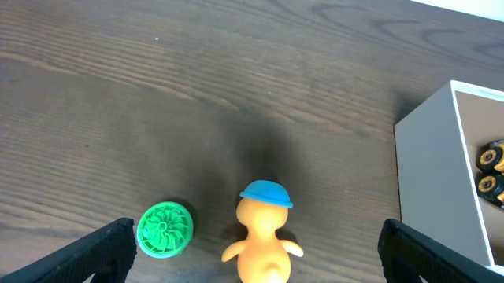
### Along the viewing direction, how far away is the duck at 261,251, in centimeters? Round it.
Somewhere near 23 cm.

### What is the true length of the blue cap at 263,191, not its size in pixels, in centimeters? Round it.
4 cm end to end.

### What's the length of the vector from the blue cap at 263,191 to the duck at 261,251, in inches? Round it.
Best guess: 2 in.

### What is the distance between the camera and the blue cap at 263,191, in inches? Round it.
About 10 in from the camera.

